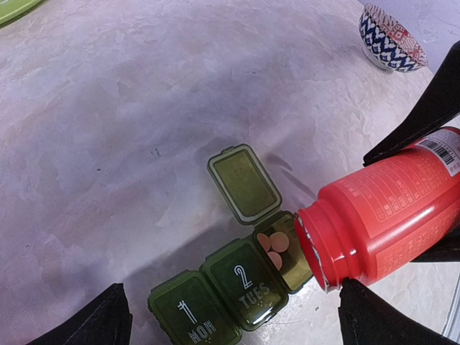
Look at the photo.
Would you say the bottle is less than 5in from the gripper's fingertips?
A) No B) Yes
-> B
